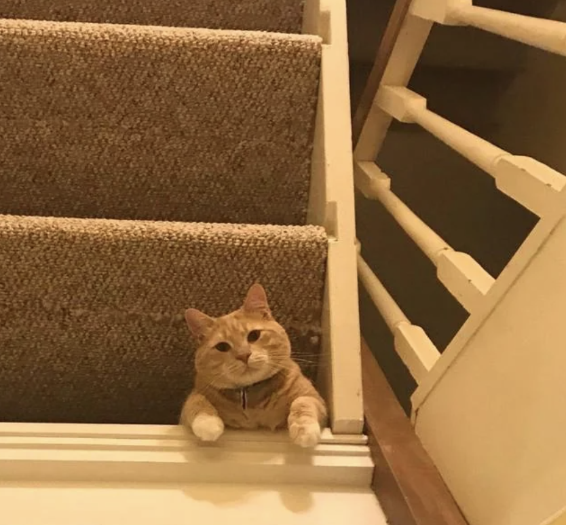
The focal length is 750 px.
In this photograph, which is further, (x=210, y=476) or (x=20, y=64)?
(x=20, y=64)

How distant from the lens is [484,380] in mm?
833

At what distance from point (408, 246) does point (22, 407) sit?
50.8 inches

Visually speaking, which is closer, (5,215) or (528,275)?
(528,275)

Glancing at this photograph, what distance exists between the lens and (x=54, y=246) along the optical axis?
102 cm

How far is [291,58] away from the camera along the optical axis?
1167 millimetres

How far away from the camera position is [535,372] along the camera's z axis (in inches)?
29.0

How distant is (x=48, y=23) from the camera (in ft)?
3.70

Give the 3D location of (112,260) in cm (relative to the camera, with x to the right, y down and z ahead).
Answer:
(-23, 0, 103)

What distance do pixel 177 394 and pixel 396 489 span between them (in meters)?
0.41

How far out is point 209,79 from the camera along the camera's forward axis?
116cm

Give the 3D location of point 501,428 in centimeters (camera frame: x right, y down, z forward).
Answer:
(23, 17, 78)

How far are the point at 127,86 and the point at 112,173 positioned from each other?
5.3 inches

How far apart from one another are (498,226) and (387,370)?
539 millimetres

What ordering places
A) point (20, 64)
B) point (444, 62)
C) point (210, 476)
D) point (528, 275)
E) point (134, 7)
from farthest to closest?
point (444, 62)
point (134, 7)
point (20, 64)
point (210, 476)
point (528, 275)

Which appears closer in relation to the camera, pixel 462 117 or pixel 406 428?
pixel 406 428

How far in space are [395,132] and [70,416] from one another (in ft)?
3.97

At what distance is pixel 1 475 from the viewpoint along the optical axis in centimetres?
91

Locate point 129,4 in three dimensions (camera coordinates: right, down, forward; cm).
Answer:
(-27, -46, 133)

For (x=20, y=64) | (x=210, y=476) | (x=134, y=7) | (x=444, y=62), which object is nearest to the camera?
(x=210, y=476)

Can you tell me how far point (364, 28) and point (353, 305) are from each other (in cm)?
98

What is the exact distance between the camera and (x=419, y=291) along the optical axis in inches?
85.1

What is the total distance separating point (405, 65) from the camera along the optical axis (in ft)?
4.51
